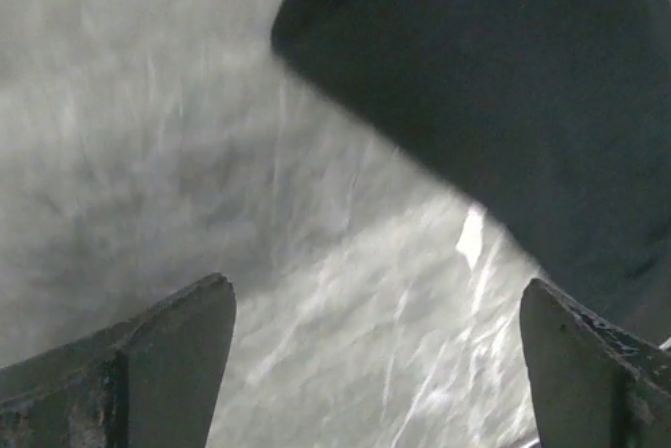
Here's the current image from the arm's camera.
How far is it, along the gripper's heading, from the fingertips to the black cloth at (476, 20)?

The black cloth at (476, 20) is 0.08 m ahead.

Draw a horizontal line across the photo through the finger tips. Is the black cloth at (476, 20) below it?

No.

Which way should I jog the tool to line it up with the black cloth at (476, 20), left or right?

From what I can see, right.

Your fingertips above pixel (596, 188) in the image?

No.

